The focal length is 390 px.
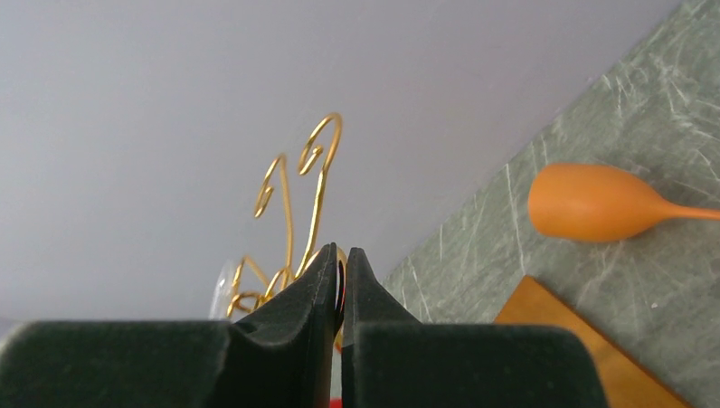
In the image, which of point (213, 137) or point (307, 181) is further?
point (307, 181)

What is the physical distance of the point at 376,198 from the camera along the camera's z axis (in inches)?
24.60

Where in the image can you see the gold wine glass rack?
[317,185]

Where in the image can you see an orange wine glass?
[592, 204]

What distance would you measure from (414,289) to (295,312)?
604 millimetres

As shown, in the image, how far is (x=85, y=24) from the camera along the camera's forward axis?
421mm

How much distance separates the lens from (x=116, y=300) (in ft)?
2.582

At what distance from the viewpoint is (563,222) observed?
0.391m

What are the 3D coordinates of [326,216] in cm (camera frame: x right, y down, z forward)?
(-5.6, 2.1, 64.9)

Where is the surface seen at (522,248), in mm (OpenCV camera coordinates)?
(208, 57, 501)

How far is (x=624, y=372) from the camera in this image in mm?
335

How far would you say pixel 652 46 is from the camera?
1.449ft

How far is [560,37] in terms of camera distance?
45.8 centimetres

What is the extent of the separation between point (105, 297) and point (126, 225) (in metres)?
0.242

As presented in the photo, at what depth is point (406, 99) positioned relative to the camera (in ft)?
1.663

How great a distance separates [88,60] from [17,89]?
0.338 feet

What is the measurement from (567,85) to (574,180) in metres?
0.180

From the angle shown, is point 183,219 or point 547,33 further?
point 183,219

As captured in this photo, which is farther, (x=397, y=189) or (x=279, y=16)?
(x=397, y=189)
